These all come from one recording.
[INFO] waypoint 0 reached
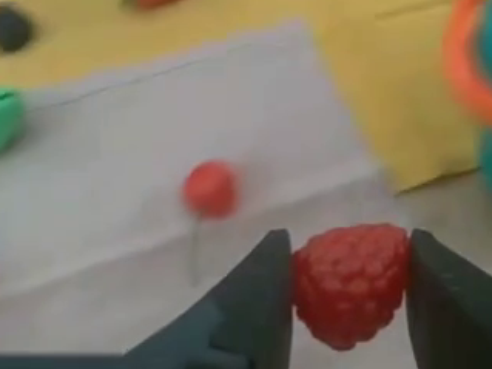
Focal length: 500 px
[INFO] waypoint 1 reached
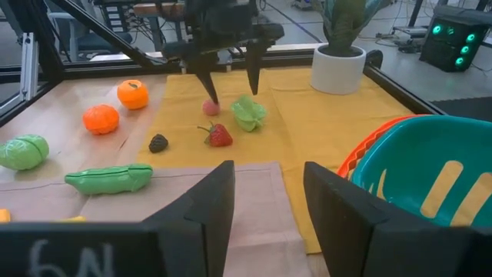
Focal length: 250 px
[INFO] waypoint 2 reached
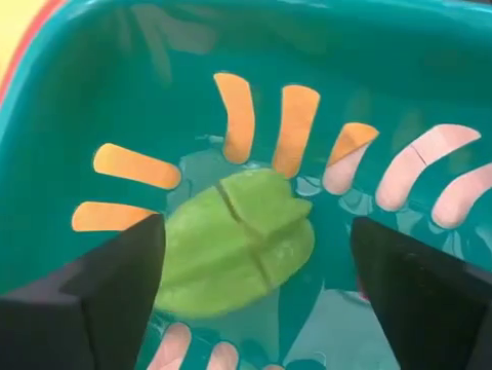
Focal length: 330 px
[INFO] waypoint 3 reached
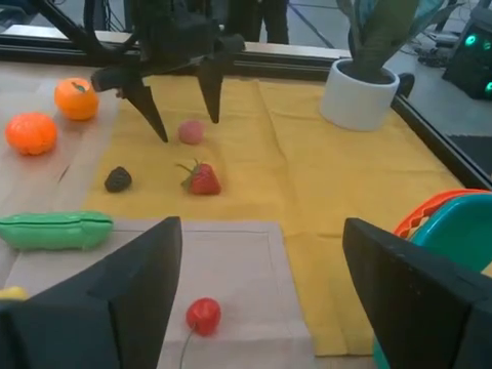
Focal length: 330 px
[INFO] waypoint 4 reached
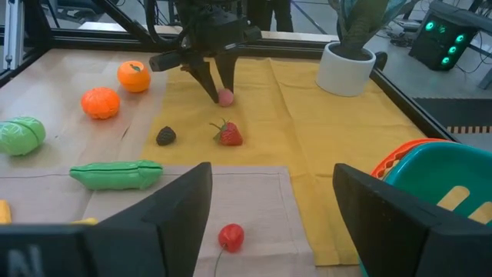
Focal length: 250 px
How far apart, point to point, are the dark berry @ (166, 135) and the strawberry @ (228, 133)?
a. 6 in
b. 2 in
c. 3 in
c

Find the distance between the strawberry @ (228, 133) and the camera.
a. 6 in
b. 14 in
b

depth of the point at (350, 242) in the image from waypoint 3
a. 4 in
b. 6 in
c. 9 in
a

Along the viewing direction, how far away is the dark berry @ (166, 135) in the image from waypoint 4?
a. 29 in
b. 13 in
b

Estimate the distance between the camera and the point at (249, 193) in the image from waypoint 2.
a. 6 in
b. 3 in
a

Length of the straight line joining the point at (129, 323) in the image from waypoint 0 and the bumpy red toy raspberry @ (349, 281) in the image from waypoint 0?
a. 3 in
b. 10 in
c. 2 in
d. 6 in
d

